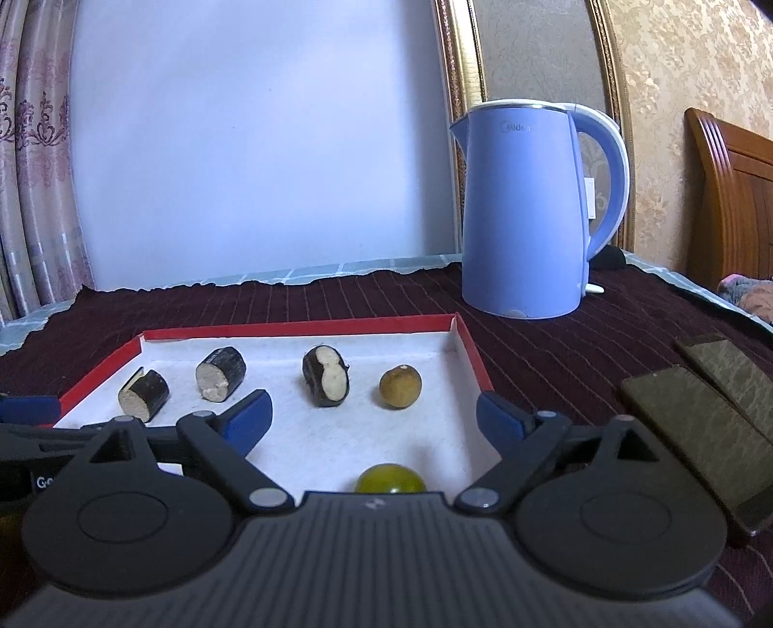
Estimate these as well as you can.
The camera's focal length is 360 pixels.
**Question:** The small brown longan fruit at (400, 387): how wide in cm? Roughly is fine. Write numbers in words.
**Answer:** three centimetres

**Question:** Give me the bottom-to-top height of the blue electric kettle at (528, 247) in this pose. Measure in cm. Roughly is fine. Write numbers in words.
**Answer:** twenty-two centimetres

